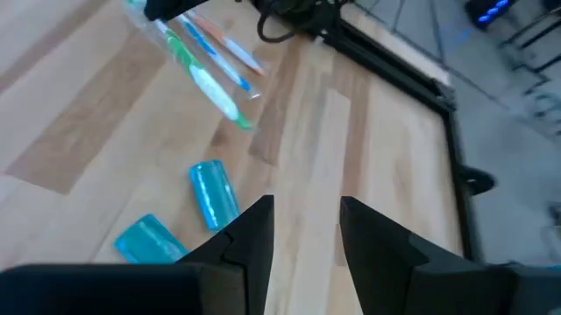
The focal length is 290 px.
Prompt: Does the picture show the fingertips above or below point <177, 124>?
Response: below

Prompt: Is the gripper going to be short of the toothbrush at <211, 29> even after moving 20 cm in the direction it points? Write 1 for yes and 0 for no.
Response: 1

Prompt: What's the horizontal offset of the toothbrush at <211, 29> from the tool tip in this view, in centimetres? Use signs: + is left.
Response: +10.7

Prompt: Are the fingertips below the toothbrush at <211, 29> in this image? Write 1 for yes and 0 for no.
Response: 1

